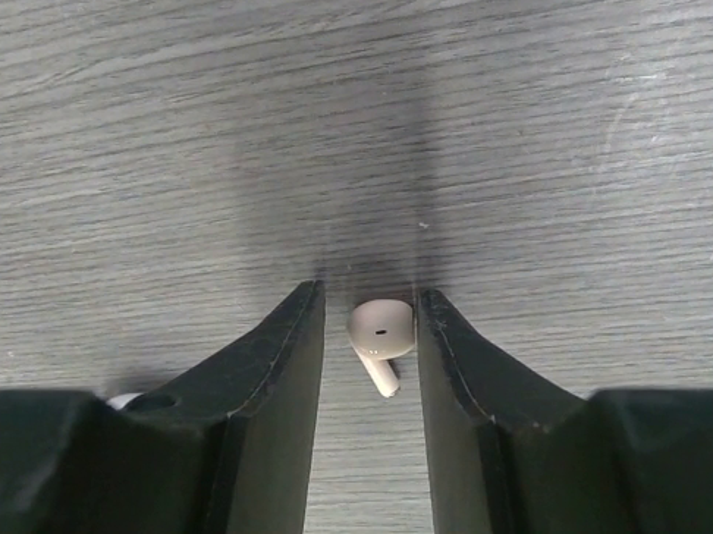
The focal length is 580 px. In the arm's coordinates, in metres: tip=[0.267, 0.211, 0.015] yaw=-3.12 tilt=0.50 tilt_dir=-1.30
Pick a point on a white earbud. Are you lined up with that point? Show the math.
White earbud: pixel (383, 330)
Where the gripper would land: (368, 306)
Offset right in the picture: about 0.005 m
Offset up in the picture: about -0.005 m
Picture right, in the arm's axes = (cos(yaw), sin(yaw)) = (cos(-3.12), sin(-3.12)) = (-1.000, -0.022)
Picture up, in the arm's axes = (-sin(yaw), cos(yaw)) = (0.022, -1.000)
Move = offset right * picture right + offset up * picture up = 0.005 * (-1.000, -0.022) + (-0.005) * (0.022, -1.000) = (-0.005, 0.005) m
Goal = tip + move = (0.267, 0.211) + (-0.005, 0.005) = (0.262, 0.216) m
Length of the move = sqrt((-0.005)^2 + 0.005^2) = 0.007 m
Lined up (within 0.02 m)? 0.007 < 0.02, so yes
